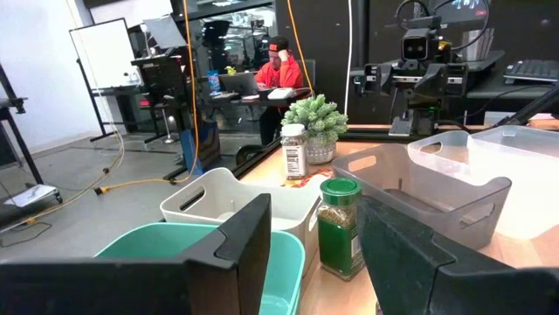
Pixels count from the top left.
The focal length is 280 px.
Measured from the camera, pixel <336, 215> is 30 cm away.
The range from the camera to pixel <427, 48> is 52 cm.
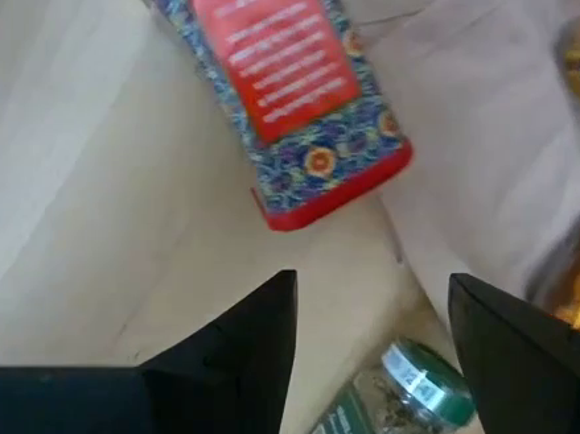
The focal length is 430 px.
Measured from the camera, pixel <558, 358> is 6 cm away.
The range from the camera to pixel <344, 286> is 19 cm.
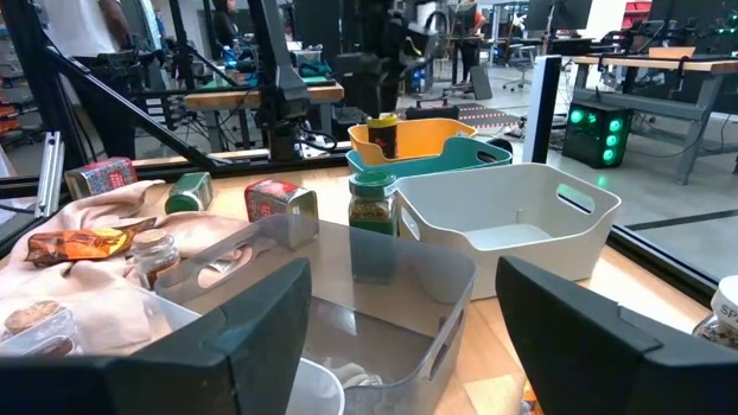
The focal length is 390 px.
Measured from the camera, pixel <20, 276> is 43 cm away.
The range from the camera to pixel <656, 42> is 275 cm.
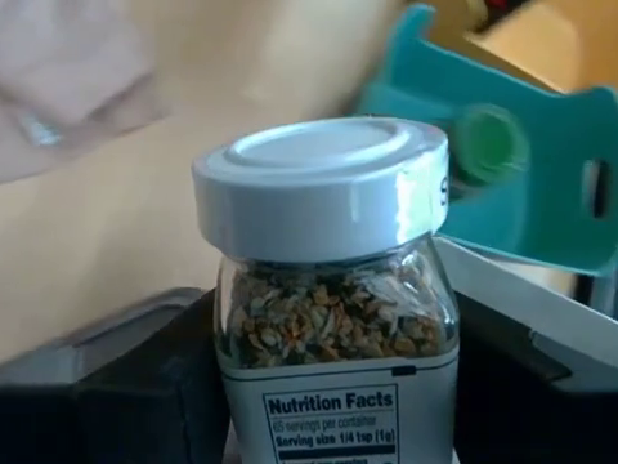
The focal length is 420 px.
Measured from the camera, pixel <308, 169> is 6 cm away.
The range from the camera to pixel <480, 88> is 34 cm.
